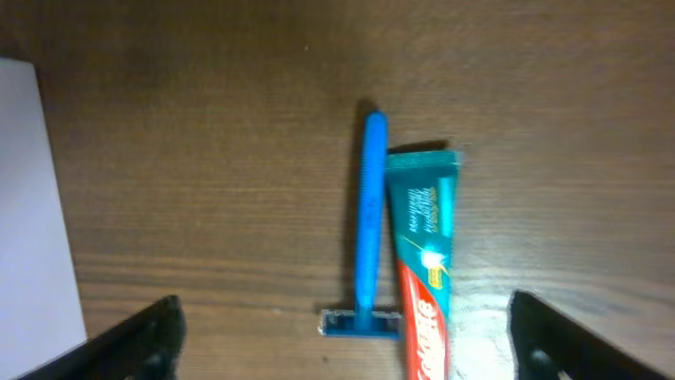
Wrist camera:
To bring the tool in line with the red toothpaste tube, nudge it right.
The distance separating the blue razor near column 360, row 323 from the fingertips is 88 mm.
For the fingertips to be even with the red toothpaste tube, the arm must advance 76 mm.
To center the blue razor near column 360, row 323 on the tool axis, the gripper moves 13 mm right and 64 mm down.
